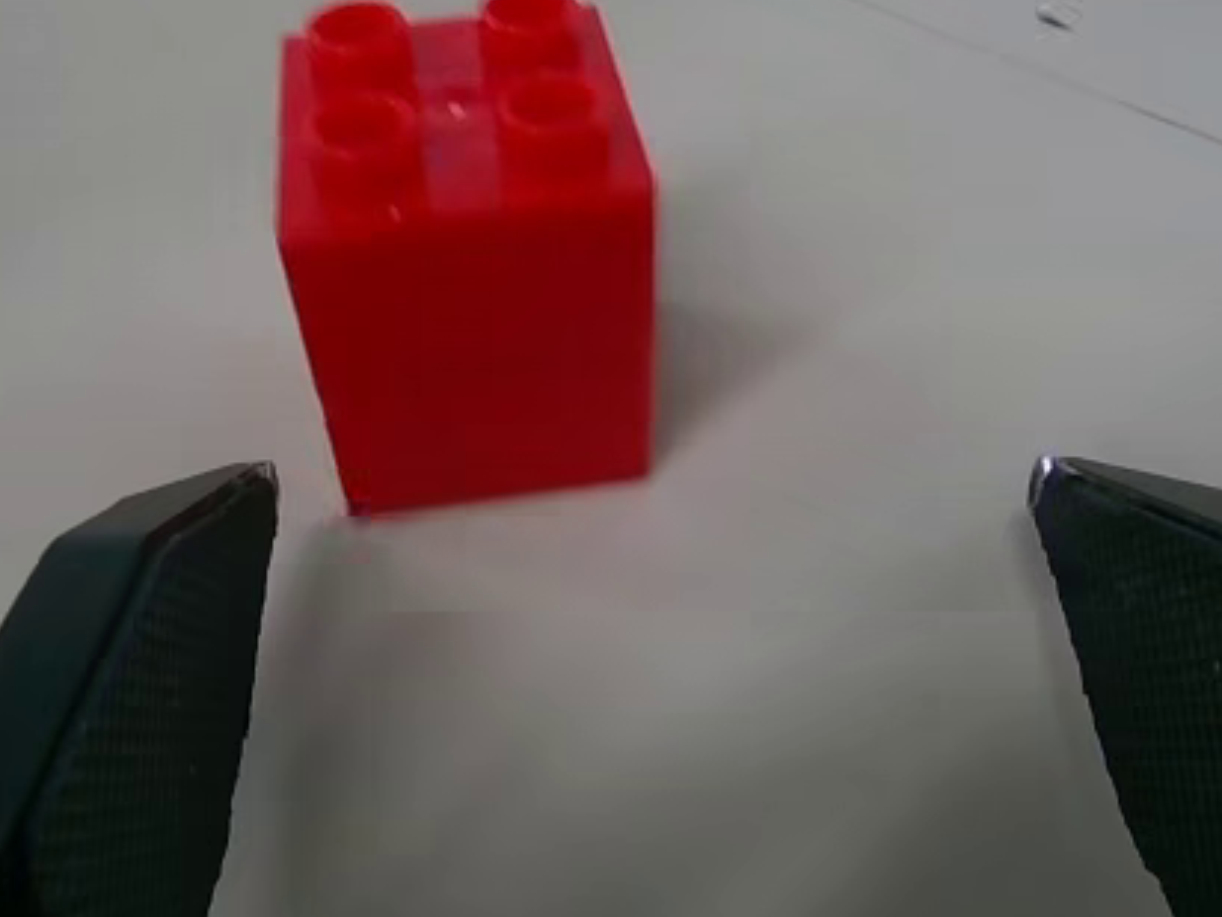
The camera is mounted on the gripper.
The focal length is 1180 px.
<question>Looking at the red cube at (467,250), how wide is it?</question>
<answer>2.9 centimetres</answer>
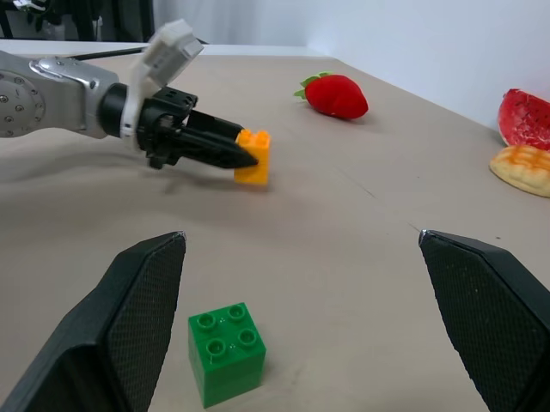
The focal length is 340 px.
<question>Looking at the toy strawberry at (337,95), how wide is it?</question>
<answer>6.4 centimetres</answer>
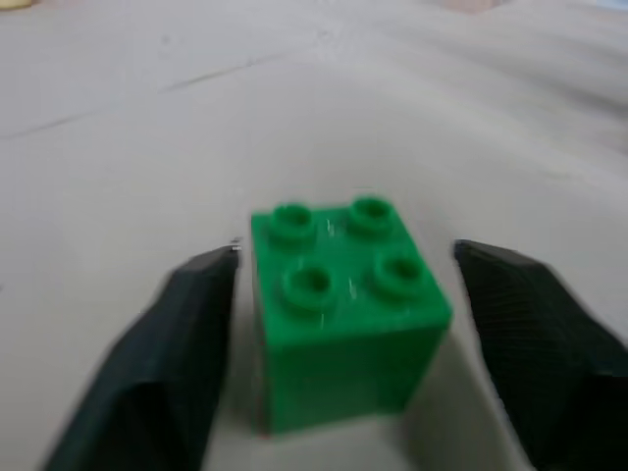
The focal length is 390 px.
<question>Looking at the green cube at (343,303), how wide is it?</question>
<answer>3.4 centimetres</answer>
